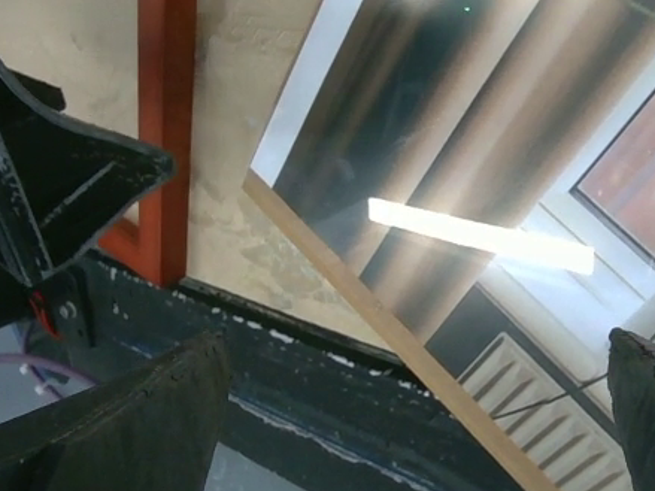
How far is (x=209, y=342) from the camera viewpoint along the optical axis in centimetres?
13.9

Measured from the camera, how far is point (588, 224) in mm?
226

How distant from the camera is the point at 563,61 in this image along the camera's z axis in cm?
21.4

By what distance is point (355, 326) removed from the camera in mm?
341

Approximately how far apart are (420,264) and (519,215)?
0.184 feet

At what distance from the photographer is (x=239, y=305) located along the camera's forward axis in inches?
16.20

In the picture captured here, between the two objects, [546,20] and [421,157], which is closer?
[546,20]

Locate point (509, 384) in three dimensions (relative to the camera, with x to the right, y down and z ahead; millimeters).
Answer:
(78, 60, 271)

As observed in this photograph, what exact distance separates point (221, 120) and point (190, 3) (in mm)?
59

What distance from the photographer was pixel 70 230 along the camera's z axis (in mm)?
283

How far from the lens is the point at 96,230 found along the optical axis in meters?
0.289

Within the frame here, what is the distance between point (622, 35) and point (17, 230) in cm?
22.3

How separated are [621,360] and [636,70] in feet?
0.378

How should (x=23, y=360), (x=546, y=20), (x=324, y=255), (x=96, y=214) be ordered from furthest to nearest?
1. (x=23, y=360)
2. (x=324, y=255)
3. (x=96, y=214)
4. (x=546, y=20)

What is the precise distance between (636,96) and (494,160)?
0.059 m

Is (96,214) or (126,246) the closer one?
(96,214)

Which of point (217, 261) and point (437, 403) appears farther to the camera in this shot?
point (217, 261)

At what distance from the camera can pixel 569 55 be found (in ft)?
0.694

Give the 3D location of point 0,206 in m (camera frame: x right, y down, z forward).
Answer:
(-0.112, -0.014, 0.243)

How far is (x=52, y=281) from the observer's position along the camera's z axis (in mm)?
546

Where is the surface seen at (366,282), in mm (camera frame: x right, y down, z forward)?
(19, 18, 308)

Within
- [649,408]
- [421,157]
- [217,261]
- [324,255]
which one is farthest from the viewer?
[217,261]

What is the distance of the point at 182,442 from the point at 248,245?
10.10 inches
